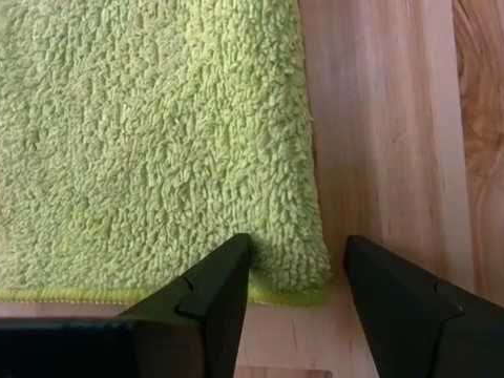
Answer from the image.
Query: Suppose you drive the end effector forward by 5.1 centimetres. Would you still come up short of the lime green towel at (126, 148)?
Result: No.
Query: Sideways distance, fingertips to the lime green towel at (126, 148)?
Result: 6.3 centimetres to the left.
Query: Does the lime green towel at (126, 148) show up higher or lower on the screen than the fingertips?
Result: Higher.
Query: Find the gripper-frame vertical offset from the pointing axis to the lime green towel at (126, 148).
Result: 2.9 centimetres up.
